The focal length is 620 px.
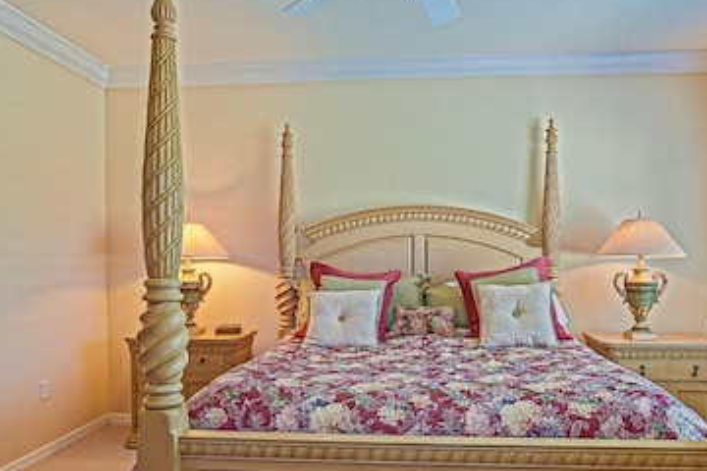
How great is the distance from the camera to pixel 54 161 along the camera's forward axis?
421 cm

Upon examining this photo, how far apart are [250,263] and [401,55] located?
1895 mm

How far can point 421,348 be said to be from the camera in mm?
3282

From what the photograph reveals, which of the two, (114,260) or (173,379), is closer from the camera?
(173,379)

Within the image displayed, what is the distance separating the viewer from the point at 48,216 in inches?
163

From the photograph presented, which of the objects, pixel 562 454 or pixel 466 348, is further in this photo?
pixel 466 348

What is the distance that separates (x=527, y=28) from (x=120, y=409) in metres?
4.02

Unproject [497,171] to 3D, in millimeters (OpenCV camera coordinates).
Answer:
(1057, -460, 4515)

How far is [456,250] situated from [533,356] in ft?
5.00

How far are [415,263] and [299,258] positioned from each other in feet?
2.81

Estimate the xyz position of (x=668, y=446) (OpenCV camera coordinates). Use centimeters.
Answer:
(104, 70, 199)

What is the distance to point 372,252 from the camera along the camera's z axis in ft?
14.9

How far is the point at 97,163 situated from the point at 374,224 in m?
2.15

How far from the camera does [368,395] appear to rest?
7.51ft

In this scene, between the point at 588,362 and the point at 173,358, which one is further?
the point at 588,362

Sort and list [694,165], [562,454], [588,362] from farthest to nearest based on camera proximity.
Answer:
1. [694,165]
2. [588,362]
3. [562,454]

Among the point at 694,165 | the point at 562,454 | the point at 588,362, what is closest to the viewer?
the point at 562,454

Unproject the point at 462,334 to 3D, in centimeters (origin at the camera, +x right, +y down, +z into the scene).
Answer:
(66, 60, 371)

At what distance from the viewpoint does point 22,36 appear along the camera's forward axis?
3.85 meters

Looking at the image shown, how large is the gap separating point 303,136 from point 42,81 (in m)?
1.76

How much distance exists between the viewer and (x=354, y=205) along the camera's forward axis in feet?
15.2

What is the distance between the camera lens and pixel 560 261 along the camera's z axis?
4.43 metres

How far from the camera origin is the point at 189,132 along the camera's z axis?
4794mm
